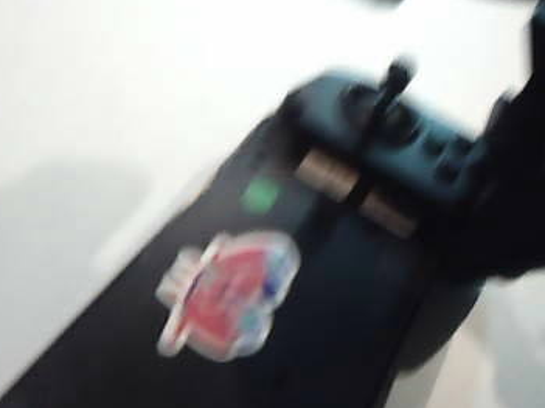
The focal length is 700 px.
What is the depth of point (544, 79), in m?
0.20
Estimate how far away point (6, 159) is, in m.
0.23
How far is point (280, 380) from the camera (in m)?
0.19
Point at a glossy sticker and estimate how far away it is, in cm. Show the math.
Pixel: (222, 292)
Opposite edges: (157, 296), (284, 296)
Size in the image = 284 − 157 = 127 px
Physical size ≈ 3.7 cm
Depth = focal length × physical size ÷ size in the image = 700 × 3.7 ÷ 127 = 20.4 cm
